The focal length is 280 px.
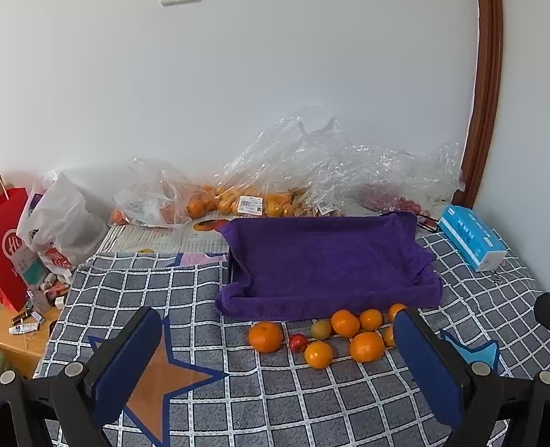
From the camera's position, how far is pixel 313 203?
1.859 ft

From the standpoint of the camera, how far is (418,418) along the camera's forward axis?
0.226 meters

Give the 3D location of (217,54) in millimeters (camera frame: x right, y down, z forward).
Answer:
(-123, -360, 503)

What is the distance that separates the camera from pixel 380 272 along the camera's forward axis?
443 millimetres

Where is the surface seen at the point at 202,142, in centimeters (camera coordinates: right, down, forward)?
(-16.5, -18.6, 60.1)

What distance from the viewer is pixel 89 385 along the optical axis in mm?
55

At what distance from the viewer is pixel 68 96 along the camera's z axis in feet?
1.599

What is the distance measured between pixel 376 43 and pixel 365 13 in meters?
0.077

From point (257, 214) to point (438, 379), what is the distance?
518 millimetres

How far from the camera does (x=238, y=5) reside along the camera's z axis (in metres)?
0.449

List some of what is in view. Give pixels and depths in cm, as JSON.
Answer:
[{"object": "small red fruit", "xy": [298, 342], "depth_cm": 31.6}]

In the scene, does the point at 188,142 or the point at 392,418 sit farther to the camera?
the point at 188,142

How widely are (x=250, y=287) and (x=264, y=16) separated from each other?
1.769 ft

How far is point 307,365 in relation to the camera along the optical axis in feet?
0.997

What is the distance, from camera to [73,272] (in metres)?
0.534

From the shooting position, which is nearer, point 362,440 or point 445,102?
point 362,440

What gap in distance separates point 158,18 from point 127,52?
0.102m

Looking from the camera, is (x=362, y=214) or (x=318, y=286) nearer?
(x=318, y=286)
